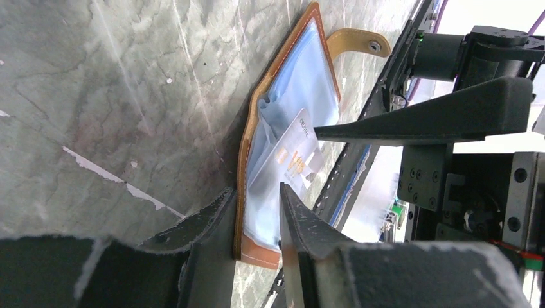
Is the card holder seen at 295,96 left or right of the robot hand?
right
What distance along the pointing axis separates the jaws from the card holder seen at 295,96 (centimeters)?
roughly 6.0cm
